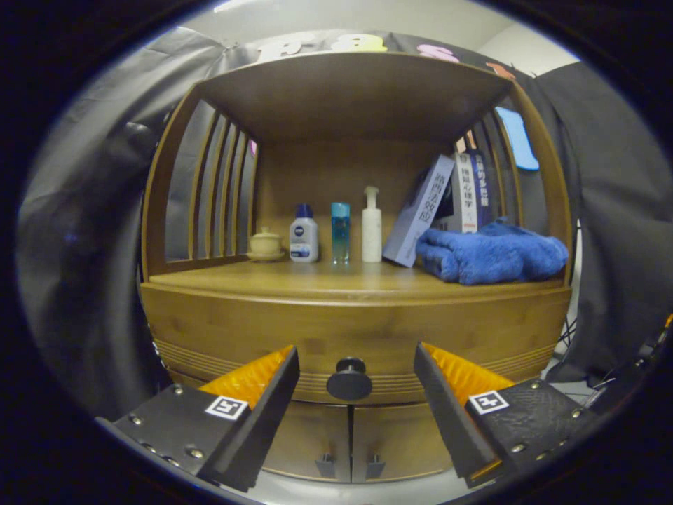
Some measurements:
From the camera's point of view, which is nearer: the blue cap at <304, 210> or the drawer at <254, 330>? the drawer
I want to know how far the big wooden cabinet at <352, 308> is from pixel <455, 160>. about 387 mm
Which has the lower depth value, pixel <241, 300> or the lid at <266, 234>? pixel <241, 300>
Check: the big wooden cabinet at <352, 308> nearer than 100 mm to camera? no
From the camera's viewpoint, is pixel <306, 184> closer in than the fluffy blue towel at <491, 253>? no
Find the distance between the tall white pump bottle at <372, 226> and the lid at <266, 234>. about 232 mm
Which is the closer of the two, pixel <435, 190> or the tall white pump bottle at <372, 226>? pixel <435, 190>
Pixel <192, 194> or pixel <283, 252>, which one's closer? pixel <192, 194>
